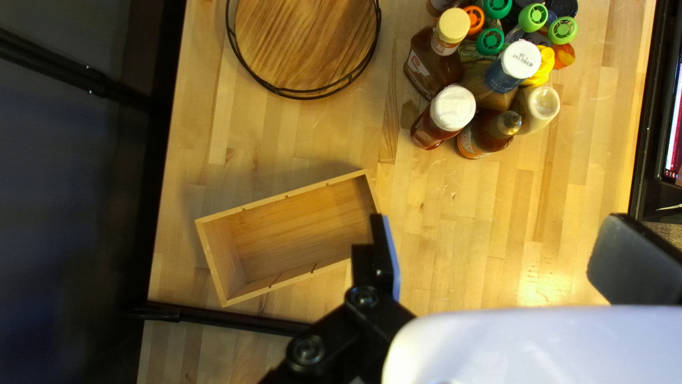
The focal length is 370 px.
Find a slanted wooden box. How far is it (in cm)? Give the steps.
Location: (278, 239)
Edge pixels: (208, 263), (377, 211)
Apparent size = sqrt((377 - 208)^2 + (263 - 211)^2) = 177 px
Real size ≈ 27.0 cm
Distance = focal length * real size / apparent size = 370 * 27.0 / 177 = 56.4 cm
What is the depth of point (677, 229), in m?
0.66
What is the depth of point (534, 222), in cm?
60.7
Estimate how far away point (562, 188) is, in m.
0.61
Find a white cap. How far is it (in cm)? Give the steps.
Location: (453, 103)
Edge pixels: (435, 124), (470, 92)
Apparent size = sqrt((470 - 435)^2 + (124 - 92)^2) = 47 px
Real size ≈ 5.9 cm
Distance = focal length * real size / apparent size = 370 * 5.9 / 47 = 46.4 cm
